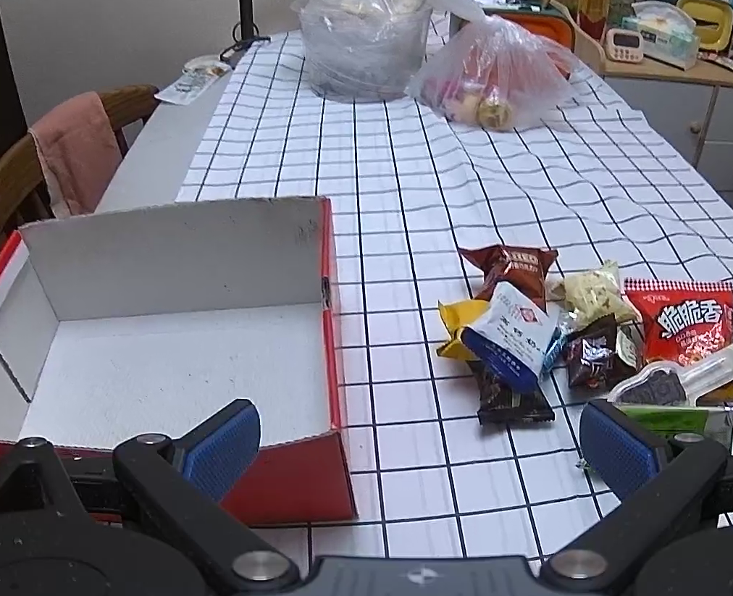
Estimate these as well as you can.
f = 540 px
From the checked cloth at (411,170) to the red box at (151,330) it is 14.1 inches.
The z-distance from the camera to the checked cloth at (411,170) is 25.2 inches.
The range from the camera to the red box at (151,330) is 17.8 inches.
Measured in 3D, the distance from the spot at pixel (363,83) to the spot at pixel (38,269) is 21.6 inches.
